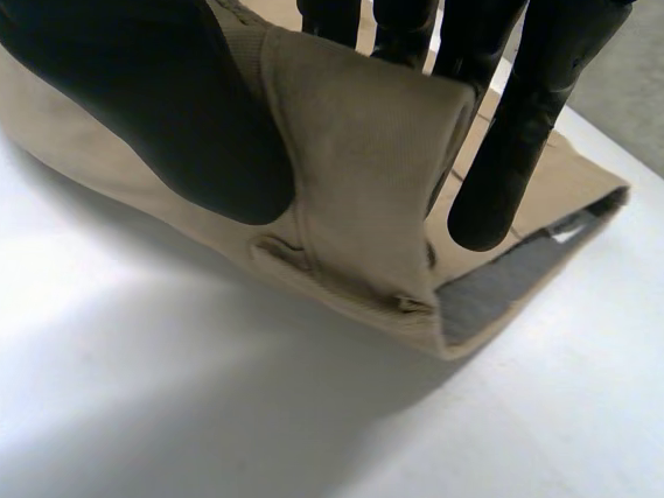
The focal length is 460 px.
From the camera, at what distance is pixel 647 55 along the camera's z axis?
1.829 ft

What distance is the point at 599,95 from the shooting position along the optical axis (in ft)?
1.983

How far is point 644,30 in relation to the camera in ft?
1.818

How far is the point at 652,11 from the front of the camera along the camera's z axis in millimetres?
544
